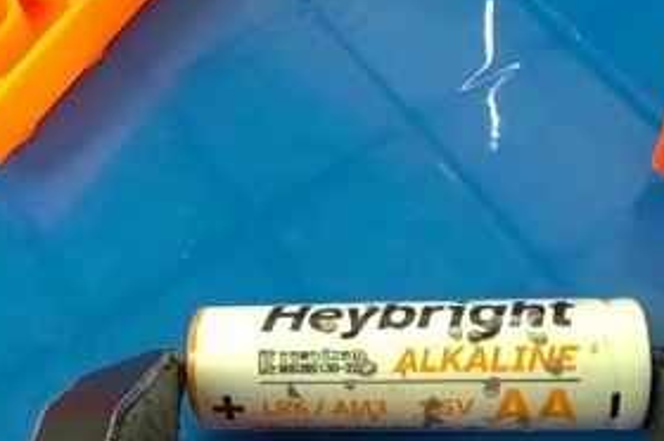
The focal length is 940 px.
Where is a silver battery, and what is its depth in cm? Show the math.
Location: (416, 371)
Edges: (188, 365), (650, 365)
Size in pixels = 650 - 188 = 462 px
Physical size ≈ 4.8 cm
Depth = focal length × physical size / size in pixels = 940 × 4.8 / 462 = 9.8 cm
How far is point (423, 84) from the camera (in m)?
0.13
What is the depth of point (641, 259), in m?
0.12
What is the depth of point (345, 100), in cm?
13.5
